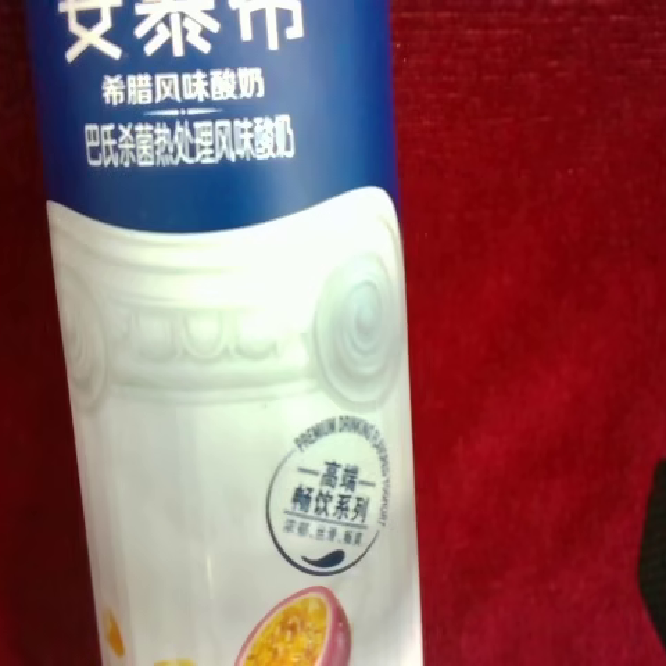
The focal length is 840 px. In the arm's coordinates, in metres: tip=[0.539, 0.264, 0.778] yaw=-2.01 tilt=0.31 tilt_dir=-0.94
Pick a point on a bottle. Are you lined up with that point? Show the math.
Bottle: pixel (217, 132)
Where the gripper would land: (295, 532)
Error right in the picture ≈ -0.010 m
Error up in the picture ≈ 0.054 m
Picture right, in the arm's axes = (cos(yaw), sin(yaw)) = (cos(-2.01), sin(-2.01)) = (-0.425, -0.905)
Picture up, in the arm's axes = (-sin(yaw), cos(yaw)) = (0.905, -0.425)
Move = error right × picture right + error up × picture up = -0.010 × (-0.425, -0.905) + 0.054 × (0.905, -0.425) = (0.053, -0.014) m
Target = tip + move = (0.539, 0.264) + (0.053, -0.014) = (0.592, 0.250) m
Length of the move = √(0.053² + (-0.014)²) = 0.055 m
Lined up (within 0.02 m)? 0.055 ≥ 0.02, so no
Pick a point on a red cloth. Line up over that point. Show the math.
Red cloth: pixel (552, 118)
Where the gripper would land: (295, 532)
Error right in the picture ≈ 0.053 m
Error up in the picture ≈ 0.059 m
Picture right, in the arm's axes = (cos(yaw), sin(yaw)) = (cos(-2.01), sin(-2.01)) = (-0.425, -0.905)
Picture up, in the arm's axes = (-sin(yaw), cos(yaw)) = (0.905, -0.425)
Move = error right × picture right + error up × picture up = 0.053 × (-0.425, -0.905) + 0.059 × (0.905, -0.425) = (0.031, -0.073) m
Target = tip + move = (0.539, 0.264) + (0.031, -0.073) = (0.570, 0.191) m
Length of the move = √(0.031² + (-0.073)²) = 0.079 m
Lined up to begin with (within 0.02 m)? 0.079 ≥ 0.02, so no
